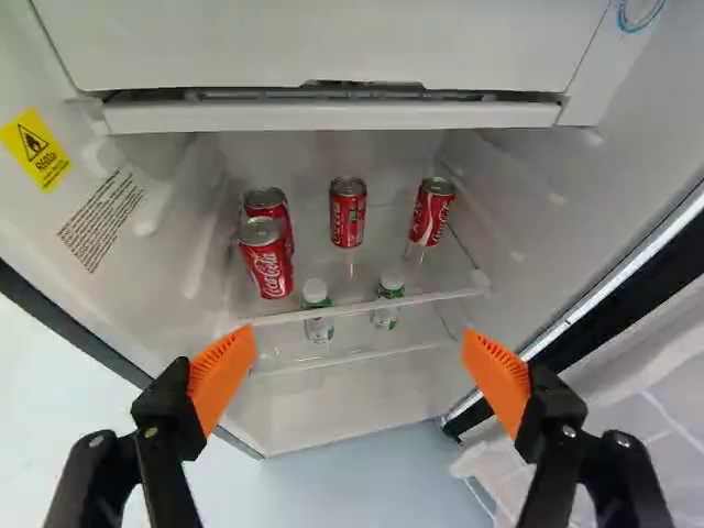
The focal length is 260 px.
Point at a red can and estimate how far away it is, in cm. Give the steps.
Pixel: (348, 191)
Opposite edges: (348, 178), (348, 246)
Apparent span = 246 - 178 = 68 px
True span ≈ 10.5 cm
Depth = focal length * true span / apparent span = 260 * 10.5 / 68 = 40.1 cm
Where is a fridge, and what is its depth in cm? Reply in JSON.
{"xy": [558, 110], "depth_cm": 21.5}
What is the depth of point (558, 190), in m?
0.28
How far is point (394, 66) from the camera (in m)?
0.17
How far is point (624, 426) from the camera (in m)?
0.22
